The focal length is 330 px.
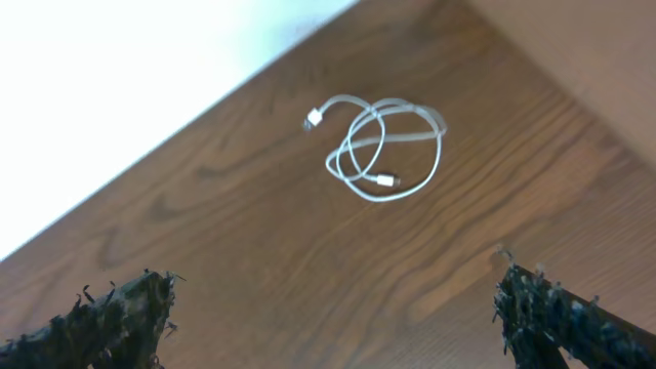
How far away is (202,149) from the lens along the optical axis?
43.0cm

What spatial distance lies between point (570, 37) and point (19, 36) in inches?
18.71

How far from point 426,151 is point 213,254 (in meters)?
0.27

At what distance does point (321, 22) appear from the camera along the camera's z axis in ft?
1.41

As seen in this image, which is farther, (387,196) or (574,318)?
(387,196)

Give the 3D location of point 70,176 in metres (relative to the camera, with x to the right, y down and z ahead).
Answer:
(-0.307, -0.007, 0.397)

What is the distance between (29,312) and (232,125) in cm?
35.6

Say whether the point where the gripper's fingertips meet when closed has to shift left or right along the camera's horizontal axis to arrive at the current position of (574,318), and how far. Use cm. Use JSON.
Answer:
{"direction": "right", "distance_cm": 5.0}

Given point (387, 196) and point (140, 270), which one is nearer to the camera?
point (387, 196)

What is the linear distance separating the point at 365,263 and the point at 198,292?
197mm

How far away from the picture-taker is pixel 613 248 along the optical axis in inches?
12.15

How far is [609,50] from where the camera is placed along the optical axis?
0.943 ft

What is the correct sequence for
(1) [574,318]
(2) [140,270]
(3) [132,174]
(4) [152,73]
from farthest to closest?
(3) [132,174] → (2) [140,270] → (4) [152,73] → (1) [574,318]

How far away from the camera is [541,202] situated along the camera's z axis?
1.086 feet

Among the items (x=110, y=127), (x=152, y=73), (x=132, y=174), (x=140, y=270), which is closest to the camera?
(x=152, y=73)

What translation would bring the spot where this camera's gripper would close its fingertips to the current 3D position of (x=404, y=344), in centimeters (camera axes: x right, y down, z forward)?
(7.9, 12.5, 23.2)

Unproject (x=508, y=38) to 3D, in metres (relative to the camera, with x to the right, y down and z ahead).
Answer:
(0.211, -0.166, 0.378)

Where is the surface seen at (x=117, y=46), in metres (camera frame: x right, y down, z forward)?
(-0.193, -0.127, 0.306)

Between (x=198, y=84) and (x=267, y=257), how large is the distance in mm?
222

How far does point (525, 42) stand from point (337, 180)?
257 mm

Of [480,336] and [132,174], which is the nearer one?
[480,336]

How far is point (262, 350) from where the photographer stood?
13.92 inches

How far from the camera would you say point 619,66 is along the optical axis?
0.29m

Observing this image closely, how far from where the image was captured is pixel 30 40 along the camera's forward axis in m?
0.26

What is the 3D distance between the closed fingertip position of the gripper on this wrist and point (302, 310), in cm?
28.0

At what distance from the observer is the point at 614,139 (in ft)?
1.08

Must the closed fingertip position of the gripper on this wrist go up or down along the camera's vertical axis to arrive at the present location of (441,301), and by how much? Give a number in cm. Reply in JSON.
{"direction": "down", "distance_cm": 8.3}
